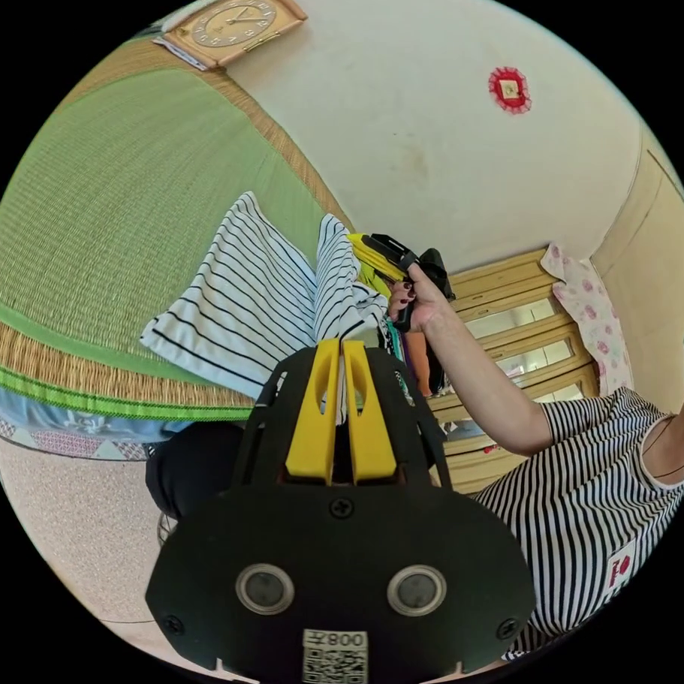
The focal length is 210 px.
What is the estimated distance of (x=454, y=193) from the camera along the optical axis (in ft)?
2.97

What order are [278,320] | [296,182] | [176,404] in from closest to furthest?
[176,404] → [278,320] → [296,182]

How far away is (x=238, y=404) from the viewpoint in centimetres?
21.2

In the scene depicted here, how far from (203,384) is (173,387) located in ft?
0.11

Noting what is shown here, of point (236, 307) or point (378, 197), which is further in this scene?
point (378, 197)

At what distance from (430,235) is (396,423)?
147.1 cm

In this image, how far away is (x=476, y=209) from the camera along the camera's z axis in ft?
3.28

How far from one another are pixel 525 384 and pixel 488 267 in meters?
0.97

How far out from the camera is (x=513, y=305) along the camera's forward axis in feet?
4.27

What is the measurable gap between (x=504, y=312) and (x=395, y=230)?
1.06m

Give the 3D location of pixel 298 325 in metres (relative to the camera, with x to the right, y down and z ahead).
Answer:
(-0.071, -0.027, 0.341)

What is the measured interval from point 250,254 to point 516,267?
197.1 cm

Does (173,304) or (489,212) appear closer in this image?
(173,304)

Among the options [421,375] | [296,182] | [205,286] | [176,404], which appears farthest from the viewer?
[421,375]

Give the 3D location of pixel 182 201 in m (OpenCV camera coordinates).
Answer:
(-0.217, -0.194, 0.200)

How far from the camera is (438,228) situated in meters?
1.16

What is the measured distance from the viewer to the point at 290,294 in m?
0.35

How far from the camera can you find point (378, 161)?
748 mm

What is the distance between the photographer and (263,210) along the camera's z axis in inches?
14.59

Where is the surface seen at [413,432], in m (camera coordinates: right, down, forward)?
(0.026, 0.033, 0.071)

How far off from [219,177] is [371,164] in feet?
2.61

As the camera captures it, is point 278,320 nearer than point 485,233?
Yes

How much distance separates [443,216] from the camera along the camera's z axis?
42.20 inches
